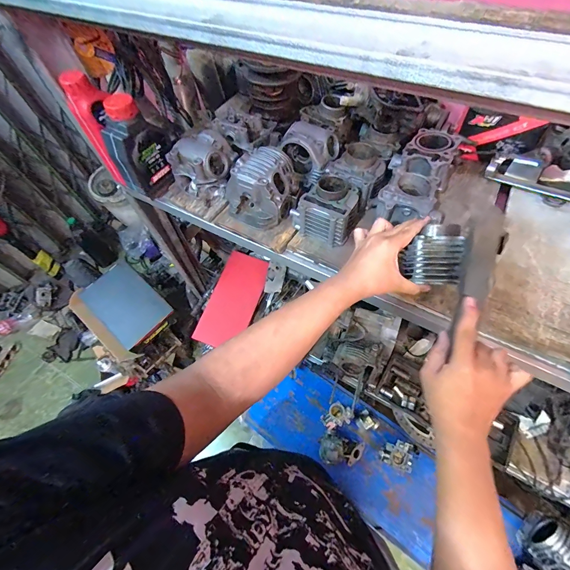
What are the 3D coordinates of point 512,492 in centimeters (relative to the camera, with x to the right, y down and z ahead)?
(84.6, 76.7, 112.4)

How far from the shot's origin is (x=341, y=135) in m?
0.702

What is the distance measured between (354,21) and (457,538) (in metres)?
0.492

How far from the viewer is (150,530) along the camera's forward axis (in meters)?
0.220

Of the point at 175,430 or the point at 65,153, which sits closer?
the point at 175,430

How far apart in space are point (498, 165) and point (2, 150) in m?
2.005

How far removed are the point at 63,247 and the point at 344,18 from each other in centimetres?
226.0

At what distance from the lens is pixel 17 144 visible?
1.452 m

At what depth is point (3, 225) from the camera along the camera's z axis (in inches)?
60.29

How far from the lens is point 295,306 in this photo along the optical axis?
0.432 meters

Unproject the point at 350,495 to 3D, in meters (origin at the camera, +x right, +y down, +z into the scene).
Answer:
(0.185, 0.592, 0.871)

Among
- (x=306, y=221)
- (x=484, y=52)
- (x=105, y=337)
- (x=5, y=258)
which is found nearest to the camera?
(x=484, y=52)

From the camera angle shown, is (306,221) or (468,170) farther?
(468,170)

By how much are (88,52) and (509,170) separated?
34.94 inches

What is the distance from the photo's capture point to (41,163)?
166.8 cm

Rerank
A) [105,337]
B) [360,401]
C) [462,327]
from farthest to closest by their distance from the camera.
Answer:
1. [105,337]
2. [360,401]
3. [462,327]

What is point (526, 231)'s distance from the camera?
0.583 meters

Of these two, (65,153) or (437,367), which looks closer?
(437,367)

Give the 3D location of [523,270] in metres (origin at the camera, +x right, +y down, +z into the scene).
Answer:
(0.425, -0.027, 0.528)

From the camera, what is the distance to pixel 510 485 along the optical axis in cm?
112.7

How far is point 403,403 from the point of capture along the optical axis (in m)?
0.949

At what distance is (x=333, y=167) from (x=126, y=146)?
1.328ft

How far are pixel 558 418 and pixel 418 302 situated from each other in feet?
2.383
